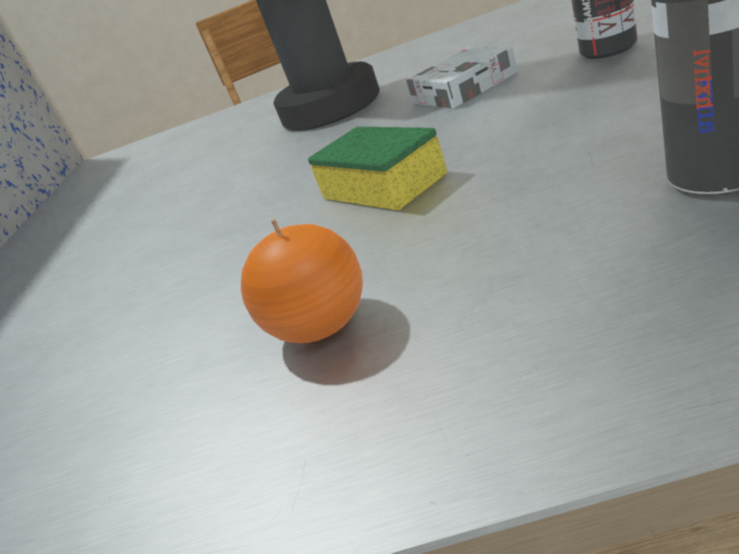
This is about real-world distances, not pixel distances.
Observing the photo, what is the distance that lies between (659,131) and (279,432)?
1.066 feet

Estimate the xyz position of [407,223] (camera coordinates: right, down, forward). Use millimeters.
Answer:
(27, -37, 438)

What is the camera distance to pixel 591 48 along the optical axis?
58.6 cm

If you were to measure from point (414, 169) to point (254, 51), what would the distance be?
6.161 ft

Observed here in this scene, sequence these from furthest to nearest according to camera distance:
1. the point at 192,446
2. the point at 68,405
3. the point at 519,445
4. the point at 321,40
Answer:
the point at 321,40, the point at 68,405, the point at 192,446, the point at 519,445

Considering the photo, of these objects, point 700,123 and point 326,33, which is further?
point 326,33

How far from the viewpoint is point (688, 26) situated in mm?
299

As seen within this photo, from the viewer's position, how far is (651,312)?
285 mm

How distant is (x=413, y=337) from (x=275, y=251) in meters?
0.09

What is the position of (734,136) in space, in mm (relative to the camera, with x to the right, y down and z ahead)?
(187, -72, 320)

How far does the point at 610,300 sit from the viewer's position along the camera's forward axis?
0.30m

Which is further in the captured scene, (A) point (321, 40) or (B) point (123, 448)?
(A) point (321, 40)

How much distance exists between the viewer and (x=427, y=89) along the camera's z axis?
62.6 cm

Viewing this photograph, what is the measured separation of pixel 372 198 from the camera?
18.52 inches

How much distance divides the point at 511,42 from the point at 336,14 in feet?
10.78

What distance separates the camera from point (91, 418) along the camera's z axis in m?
0.36

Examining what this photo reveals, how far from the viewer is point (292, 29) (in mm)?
669
